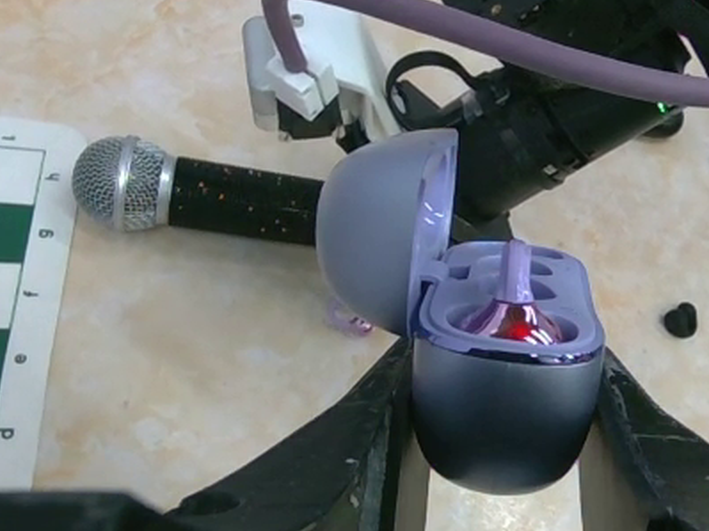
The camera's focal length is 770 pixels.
The spot at column 439, row 519 vs the open charging case seen at column 507, row 439, which is nearer the lens?
The open charging case seen at column 507, row 439 is in front.
Is it the case that the spot at column 246, row 421 is closer to the camera than the spot at column 354, row 105?
No
Is the spot at column 324, row 453 or is the spot at column 338, row 324 the farther one from the camera?
The spot at column 338, row 324 is the farther one.
between the spot at column 503, row 309 and the spot at column 388, row 130 which is further from camera
That's the spot at column 388, row 130.
Between the open charging case seen at column 507, row 439 and the spot at column 246, row 421, how far is it, in meters?
Roughly 0.327 metres.
